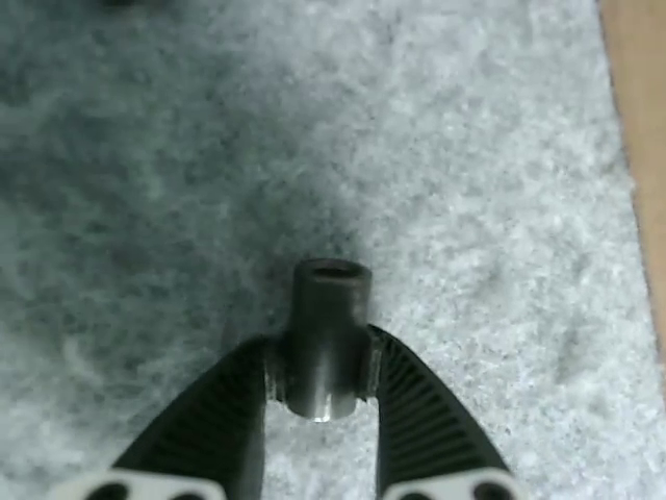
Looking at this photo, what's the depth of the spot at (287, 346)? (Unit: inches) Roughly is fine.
4 inches
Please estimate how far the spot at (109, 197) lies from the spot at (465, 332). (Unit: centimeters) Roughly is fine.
12 centimeters
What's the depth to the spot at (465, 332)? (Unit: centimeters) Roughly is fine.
17 centimeters
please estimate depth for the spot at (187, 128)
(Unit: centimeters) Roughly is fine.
14 centimeters
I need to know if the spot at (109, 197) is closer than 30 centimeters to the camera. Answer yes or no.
yes
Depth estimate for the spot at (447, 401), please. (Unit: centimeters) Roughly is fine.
9 centimeters
